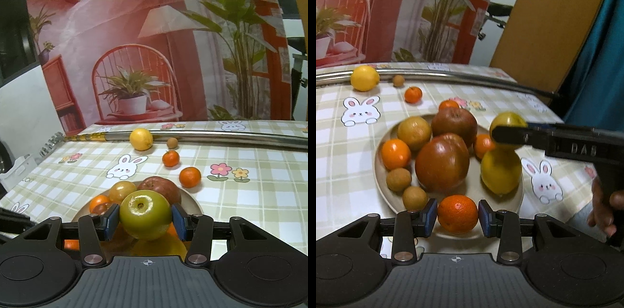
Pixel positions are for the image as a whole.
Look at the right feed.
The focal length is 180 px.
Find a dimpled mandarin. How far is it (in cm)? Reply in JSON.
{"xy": [458, 213], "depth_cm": 13.1}
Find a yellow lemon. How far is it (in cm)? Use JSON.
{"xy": [500, 172], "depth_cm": 20.2}
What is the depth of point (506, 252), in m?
0.063
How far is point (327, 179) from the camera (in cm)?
17.8
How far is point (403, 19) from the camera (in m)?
0.510
